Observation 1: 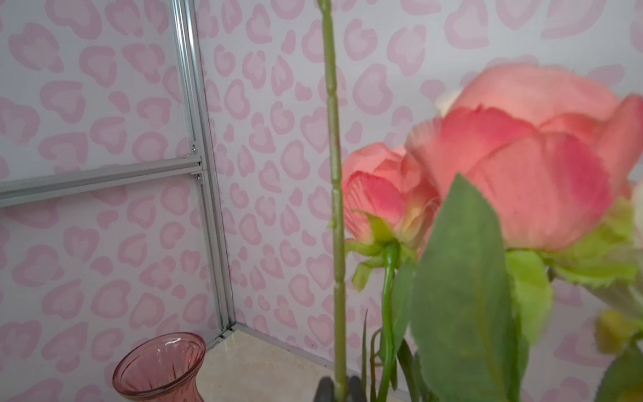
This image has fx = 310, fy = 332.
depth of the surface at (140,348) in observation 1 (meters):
0.393
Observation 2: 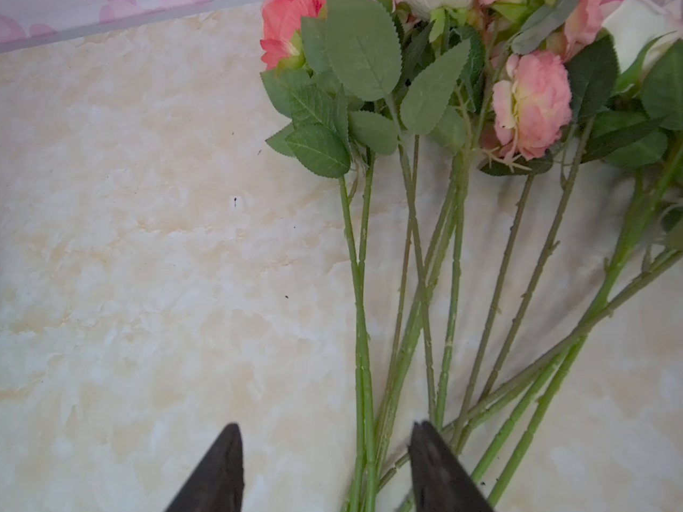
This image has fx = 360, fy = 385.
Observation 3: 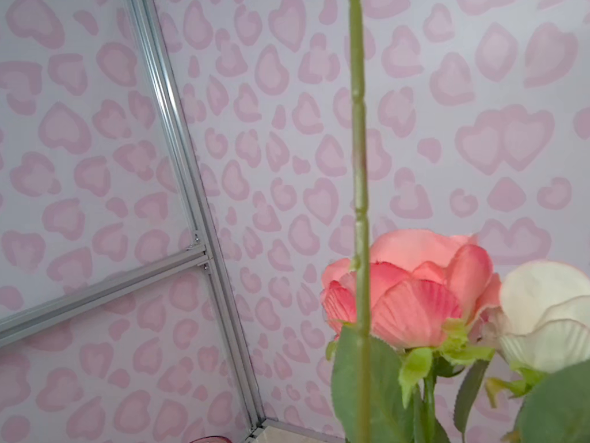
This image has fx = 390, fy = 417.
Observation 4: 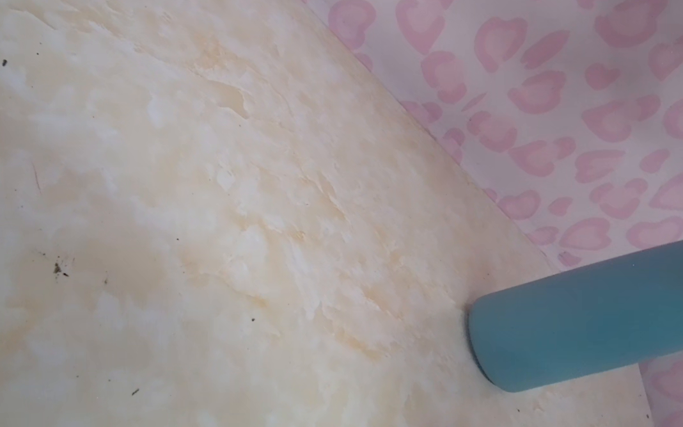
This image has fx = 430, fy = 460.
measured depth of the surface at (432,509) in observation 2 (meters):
0.079
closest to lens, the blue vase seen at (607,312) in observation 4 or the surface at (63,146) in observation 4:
surface at (63,146) in observation 4
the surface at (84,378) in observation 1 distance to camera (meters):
0.580
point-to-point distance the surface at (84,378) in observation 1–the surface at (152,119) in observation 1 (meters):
0.476
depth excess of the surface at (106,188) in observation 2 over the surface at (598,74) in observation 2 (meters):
0.078
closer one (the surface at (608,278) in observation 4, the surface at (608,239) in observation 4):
surface at (608,278) in observation 4
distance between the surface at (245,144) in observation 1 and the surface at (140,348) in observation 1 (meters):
0.408
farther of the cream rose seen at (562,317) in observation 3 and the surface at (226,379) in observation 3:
surface at (226,379) in observation 3
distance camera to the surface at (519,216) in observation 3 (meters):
0.477
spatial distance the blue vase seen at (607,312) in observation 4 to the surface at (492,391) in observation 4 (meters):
0.137
